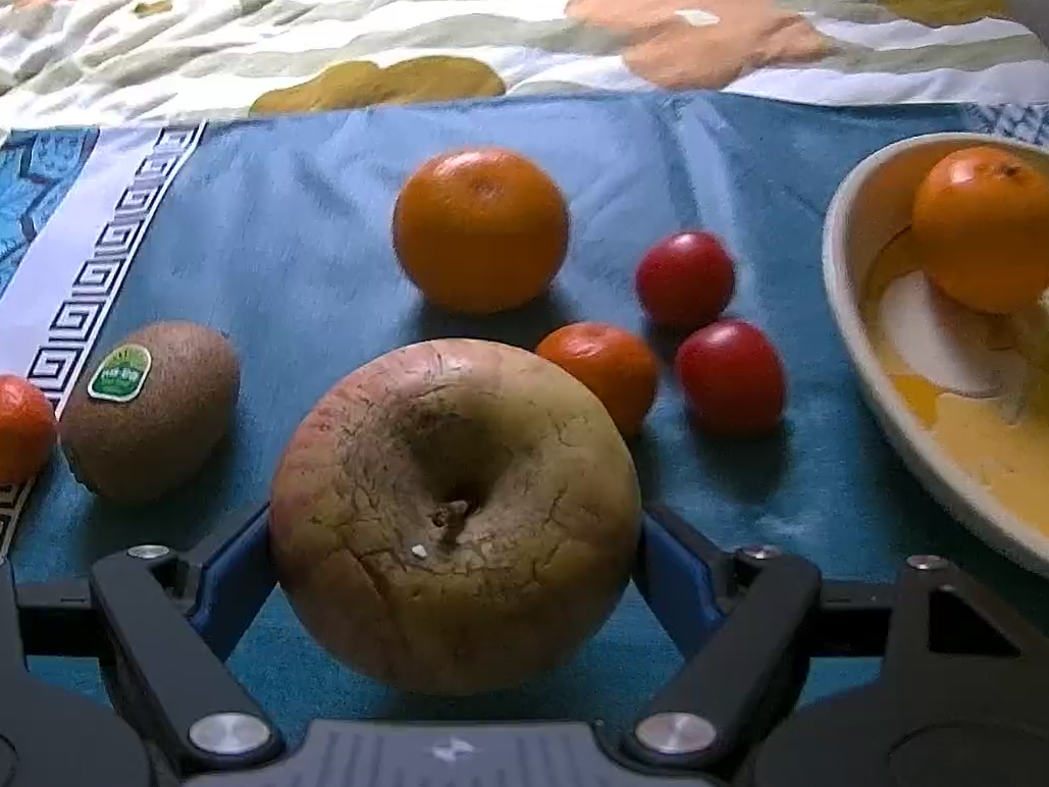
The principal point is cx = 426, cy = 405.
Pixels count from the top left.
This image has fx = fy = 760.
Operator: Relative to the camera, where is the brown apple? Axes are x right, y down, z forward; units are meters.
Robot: (0.001, 0.027, 0.118)
